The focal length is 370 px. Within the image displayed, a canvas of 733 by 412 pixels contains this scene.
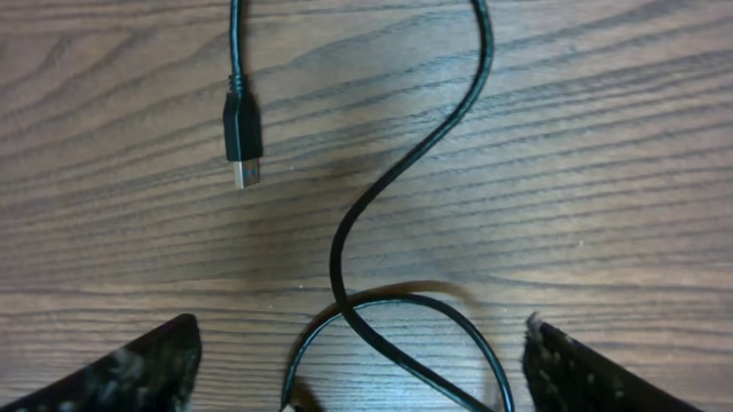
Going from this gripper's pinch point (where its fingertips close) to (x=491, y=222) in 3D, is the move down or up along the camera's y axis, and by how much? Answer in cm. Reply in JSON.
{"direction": "up", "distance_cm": 2.6}

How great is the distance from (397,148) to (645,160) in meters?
0.114

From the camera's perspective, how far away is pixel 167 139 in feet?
0.583

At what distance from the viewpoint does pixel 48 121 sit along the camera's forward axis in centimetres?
17.9

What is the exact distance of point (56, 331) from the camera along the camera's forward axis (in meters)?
0.197

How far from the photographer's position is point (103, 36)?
0.171 metres

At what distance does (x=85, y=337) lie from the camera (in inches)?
7.75

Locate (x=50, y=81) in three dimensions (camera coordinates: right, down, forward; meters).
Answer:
(-0.151, -0.060, 0.176)

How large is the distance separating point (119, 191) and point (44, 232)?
0.048m

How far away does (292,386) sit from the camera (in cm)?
19.6

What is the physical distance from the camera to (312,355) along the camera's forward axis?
19.3 cm

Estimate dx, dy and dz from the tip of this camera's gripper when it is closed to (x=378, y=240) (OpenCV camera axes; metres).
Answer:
(0.006, -0.017, 0.086)

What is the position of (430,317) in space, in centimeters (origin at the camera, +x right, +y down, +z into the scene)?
(3.1, 5.5, 18.7)

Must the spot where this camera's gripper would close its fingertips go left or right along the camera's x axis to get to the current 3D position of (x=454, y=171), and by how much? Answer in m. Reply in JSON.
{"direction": "right", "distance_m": 0.042}

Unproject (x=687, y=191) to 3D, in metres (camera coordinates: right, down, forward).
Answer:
(0.149, -0.007, 0.171)

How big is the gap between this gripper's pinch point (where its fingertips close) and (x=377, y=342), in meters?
0.098

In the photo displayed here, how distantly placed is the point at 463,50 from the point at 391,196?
0.073 meters

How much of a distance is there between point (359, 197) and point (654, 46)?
5.79 inches

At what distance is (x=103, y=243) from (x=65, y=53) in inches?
3.64

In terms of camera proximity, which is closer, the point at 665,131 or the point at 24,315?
the point at 665,131

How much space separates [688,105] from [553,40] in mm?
68

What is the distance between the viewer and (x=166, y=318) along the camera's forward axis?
0.193 metres

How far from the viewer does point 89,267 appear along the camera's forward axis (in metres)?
0.190

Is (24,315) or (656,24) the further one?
(24,315)
